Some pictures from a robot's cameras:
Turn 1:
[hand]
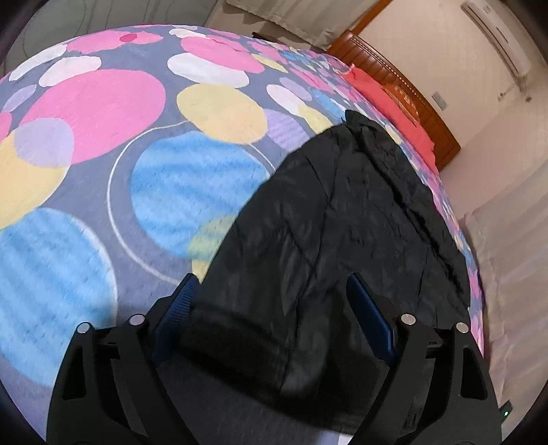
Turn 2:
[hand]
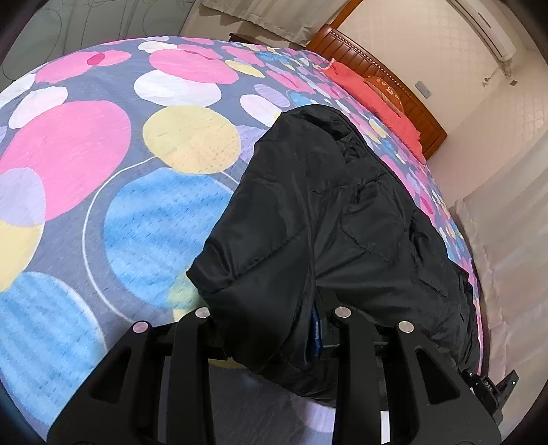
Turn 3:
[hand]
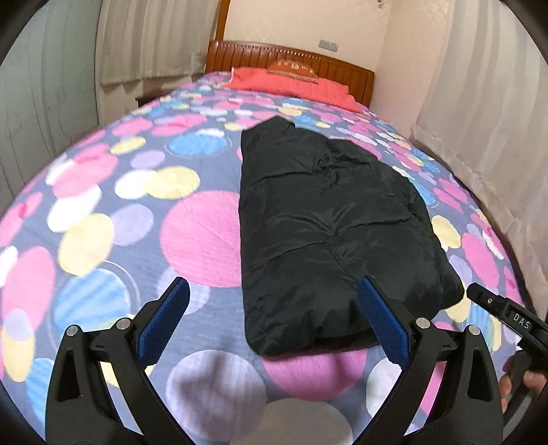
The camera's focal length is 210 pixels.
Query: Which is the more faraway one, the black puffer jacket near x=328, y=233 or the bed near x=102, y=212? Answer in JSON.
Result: {"answer": "bed"}
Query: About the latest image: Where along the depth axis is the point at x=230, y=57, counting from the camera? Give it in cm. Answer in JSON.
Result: {"answer_cm": 133.1}
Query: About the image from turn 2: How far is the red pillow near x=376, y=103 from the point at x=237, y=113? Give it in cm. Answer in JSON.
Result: {"answer_cm": 131.3}
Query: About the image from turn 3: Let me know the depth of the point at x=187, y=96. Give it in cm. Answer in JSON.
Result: {"answer_cm": 85.8}
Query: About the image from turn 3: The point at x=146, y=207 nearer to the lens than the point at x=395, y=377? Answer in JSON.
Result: {"answer": false}
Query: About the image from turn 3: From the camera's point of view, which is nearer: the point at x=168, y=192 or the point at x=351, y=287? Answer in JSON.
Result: {"answer": "point at x=351, y=287"}
